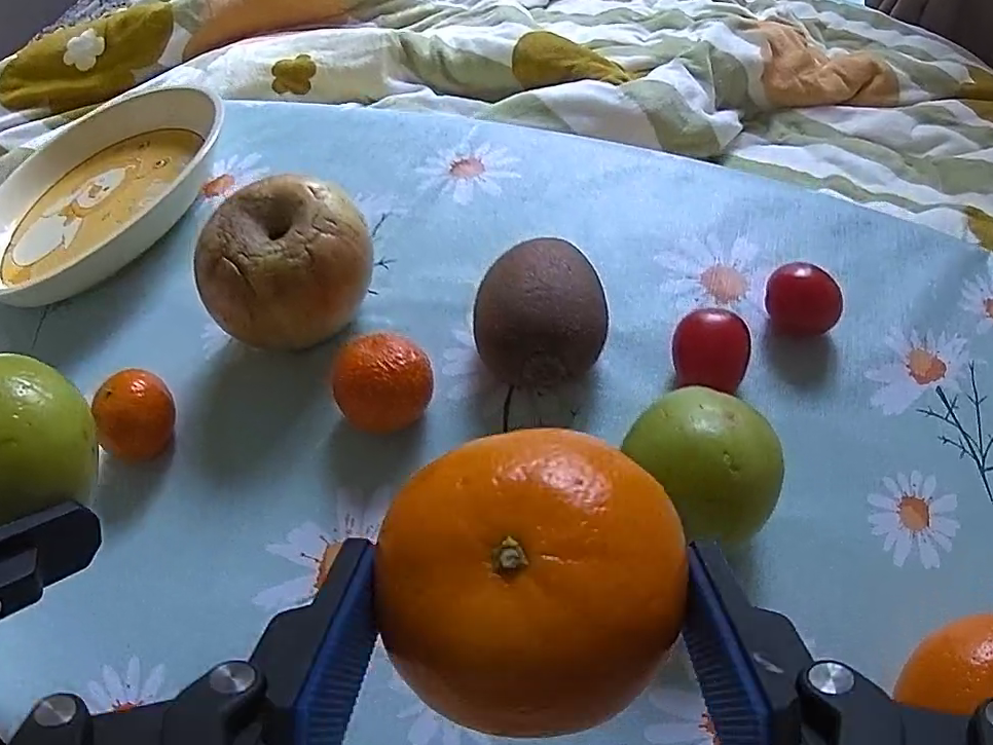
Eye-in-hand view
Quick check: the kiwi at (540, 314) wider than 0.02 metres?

Yes.

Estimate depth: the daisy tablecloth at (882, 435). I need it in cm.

21.9 centimetres.

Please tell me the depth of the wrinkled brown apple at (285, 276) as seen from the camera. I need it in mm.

210 millimetres.

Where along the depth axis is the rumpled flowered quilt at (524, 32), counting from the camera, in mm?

695 millimetres.

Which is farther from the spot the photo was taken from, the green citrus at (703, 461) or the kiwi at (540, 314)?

The kiwi.

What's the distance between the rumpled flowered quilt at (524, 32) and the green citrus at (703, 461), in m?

0.708 metres.

